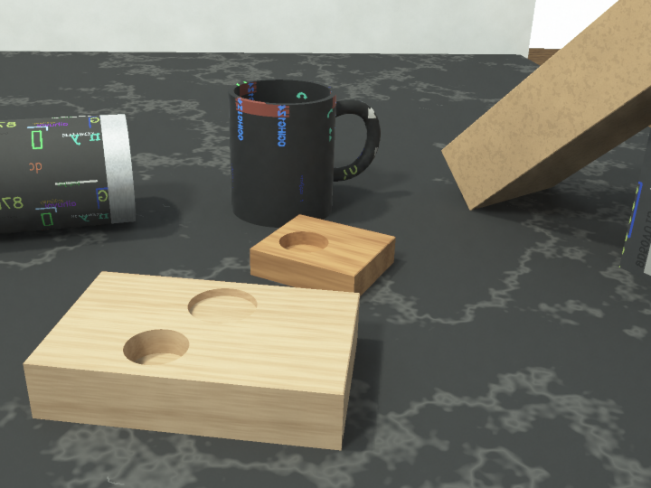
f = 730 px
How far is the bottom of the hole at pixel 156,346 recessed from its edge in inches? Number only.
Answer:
0.5
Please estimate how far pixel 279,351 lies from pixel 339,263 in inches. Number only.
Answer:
4.2
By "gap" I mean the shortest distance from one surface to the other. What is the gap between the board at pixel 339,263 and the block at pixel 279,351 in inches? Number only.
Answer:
1.4
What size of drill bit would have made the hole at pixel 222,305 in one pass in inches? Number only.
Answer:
1.2
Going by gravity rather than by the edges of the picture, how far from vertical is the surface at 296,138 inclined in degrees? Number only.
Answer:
0
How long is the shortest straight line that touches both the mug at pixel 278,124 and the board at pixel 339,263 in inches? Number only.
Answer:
0.7
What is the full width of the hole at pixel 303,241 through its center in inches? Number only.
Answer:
1.1
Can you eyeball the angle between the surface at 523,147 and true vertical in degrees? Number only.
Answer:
0
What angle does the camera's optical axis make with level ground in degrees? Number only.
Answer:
25
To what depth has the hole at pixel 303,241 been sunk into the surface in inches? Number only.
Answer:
0.3
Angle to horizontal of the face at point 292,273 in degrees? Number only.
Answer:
90
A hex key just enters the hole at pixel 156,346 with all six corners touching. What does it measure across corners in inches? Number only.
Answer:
1.1
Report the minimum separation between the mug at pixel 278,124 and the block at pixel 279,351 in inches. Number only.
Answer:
5.0
